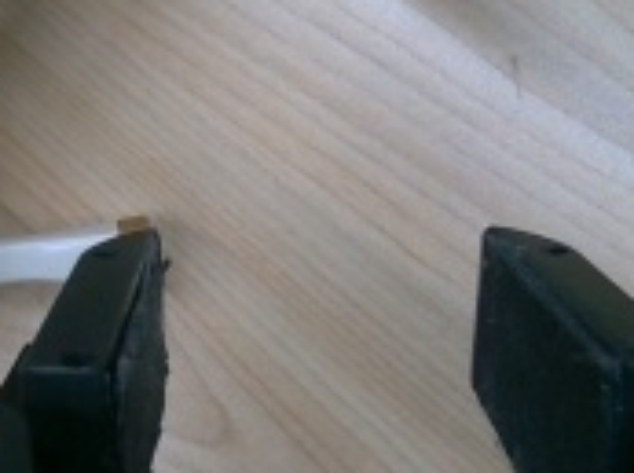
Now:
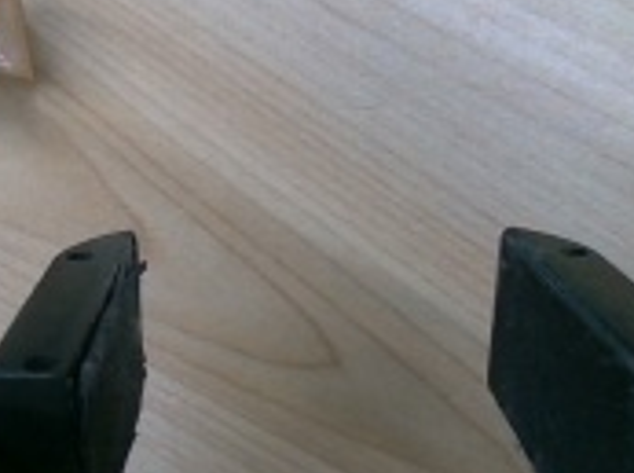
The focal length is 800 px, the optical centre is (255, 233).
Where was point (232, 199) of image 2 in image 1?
[305, 404]
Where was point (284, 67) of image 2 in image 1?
[360, 296]
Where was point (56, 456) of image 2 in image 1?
on the gripper
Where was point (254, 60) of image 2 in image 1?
[336, 287]
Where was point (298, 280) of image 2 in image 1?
out of view
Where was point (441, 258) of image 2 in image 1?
out of view
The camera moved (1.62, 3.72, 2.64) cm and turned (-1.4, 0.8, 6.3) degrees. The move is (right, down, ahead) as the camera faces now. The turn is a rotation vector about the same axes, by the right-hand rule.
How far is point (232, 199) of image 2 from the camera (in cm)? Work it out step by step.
Match in image 1: (305, 404)
Lens distortion: small
Corrected for the turn = (305, 404) rotated by (1.4, -0.8, -6.3) degrees = (311, 378)
Parallax in y = 378 − 199 = 179 px
Pixels from centre = 378 − 233 = 145 px
Depth = (focal length × move down − pixels from centre × move ahead) ÷ parallax = (800 × 3.72 − 145 × 2.64) ÷ 179 = (2976 − 382.8) ÷ 179 = 2593.2 ÷ 179 = 14.5 cm
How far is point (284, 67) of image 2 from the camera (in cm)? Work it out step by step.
Match in image 1: (360, 296)
Lens distortion: small
Corrected for the turn = (360, 296) rotated by (1.4, -0.8, -6.3) degrees = (354, 265)
Parallax in y = 265 − 67 = 198 px
Pixels from centre = 265 − 233 = 32 px
Depth = (focal length × move down − pixels from centre × move ahead) ÷ parallax = (800 × 3.72 − 32 × 2.64) ÷ 198 = (2976 − 84.48) ÷ 198 = 2891.52 ÷ 198 = 14.6 cm
